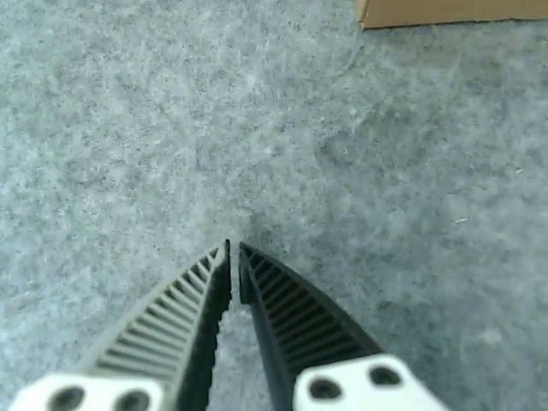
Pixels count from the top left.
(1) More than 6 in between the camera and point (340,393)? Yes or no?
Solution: no
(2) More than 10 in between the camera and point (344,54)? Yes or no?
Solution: no
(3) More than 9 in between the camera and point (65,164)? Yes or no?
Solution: no
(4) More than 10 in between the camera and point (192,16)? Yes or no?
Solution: no
